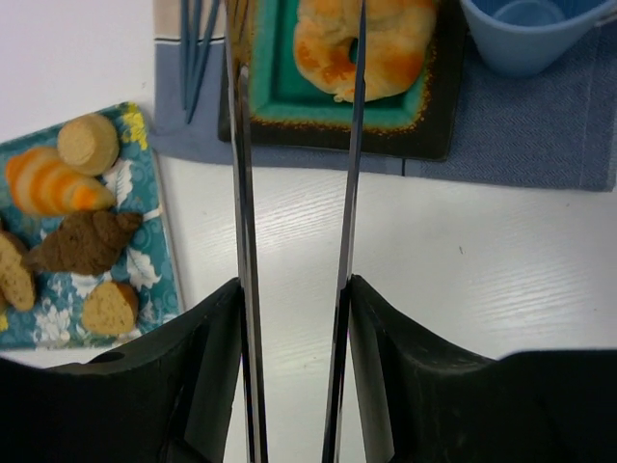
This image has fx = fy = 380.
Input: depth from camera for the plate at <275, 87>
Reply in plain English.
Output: 33.6 centimetres, roughly.
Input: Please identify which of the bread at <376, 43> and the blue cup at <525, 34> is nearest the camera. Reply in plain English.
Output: The blue cup, by the look of it.
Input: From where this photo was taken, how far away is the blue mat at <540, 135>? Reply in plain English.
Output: 28.1 centimetres, roughly.
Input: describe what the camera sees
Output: A two-finger gripper is over a white table with a ring-shaped bread on a dark-rimmed green dish, a blue cup on a grey-blue cloth, and assorted bread-like items on a floral teal mat or tray at left.
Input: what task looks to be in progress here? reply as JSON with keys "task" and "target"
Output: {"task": "picking up or placing a bread item with the gripper", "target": "ring-shaped bread on the green dish"}
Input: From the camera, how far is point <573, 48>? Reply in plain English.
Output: Roughly 26.9 centimetres from the viewpoint.
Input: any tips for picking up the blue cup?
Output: Grip it gently by the rim or handle and keep it upright in case there's something in it.
